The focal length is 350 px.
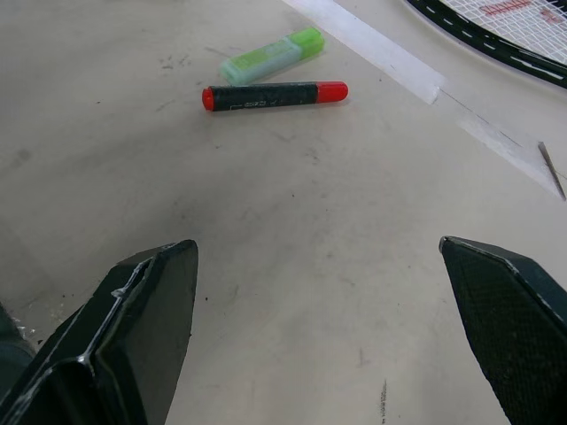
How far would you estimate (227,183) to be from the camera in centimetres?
21.7

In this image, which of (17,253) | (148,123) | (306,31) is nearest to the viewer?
(17,253)

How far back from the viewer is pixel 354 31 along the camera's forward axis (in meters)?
0.331

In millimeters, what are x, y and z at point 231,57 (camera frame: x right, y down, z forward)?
(-38, -123, 278)

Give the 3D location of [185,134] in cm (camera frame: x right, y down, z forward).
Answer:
(-6.2, -5.2, 23.2)

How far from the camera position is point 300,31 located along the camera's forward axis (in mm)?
301

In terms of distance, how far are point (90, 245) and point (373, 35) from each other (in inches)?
12.10

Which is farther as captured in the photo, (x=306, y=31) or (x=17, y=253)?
(x=306, y=31)

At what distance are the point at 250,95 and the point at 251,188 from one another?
73mm

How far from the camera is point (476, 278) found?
0.082 m

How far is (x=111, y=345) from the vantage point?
0.058 metres

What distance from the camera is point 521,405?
0.066 meters

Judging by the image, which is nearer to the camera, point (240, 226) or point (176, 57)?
point (240, 226)

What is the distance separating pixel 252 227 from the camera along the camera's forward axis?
0.669 feet

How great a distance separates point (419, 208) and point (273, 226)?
101mm

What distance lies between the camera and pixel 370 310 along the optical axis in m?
0.188

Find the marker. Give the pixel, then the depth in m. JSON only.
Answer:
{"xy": [275, 93], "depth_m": 0.252}

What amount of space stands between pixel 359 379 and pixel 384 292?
0.050m
